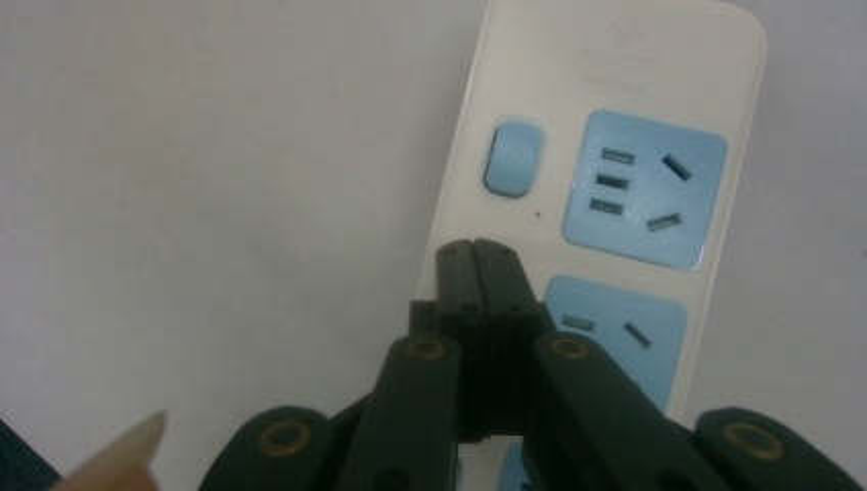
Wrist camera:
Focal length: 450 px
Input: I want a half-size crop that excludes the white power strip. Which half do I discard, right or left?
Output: Right
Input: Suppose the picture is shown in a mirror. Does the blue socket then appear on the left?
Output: Yes
